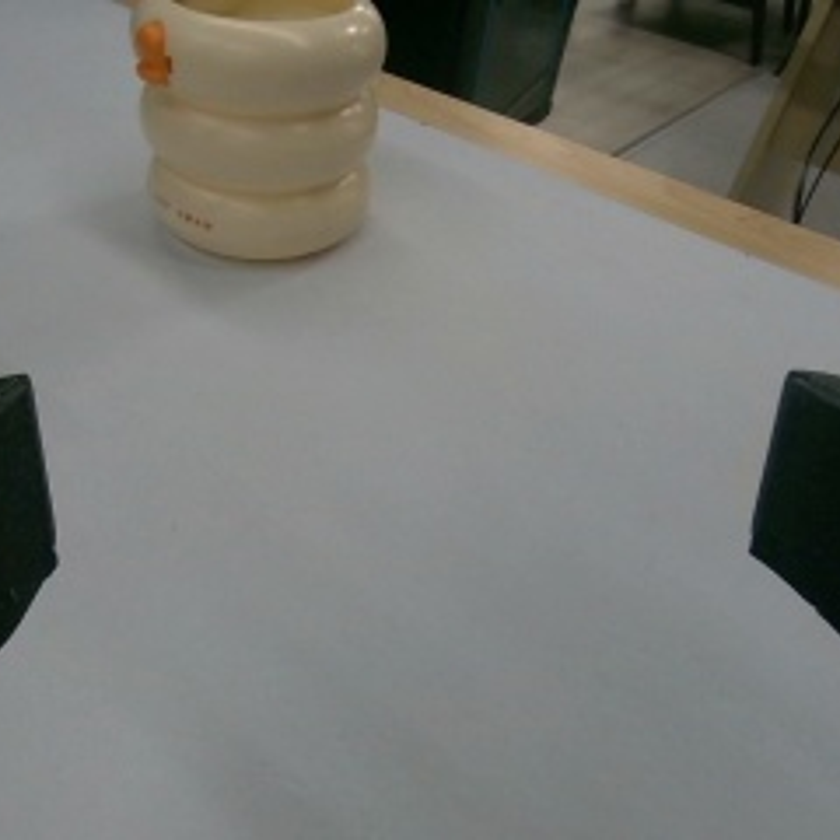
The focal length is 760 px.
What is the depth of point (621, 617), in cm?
21.9
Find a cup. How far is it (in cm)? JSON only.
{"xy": [257, 124], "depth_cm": 29.7}
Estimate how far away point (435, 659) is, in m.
0.205
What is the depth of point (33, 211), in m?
0.359
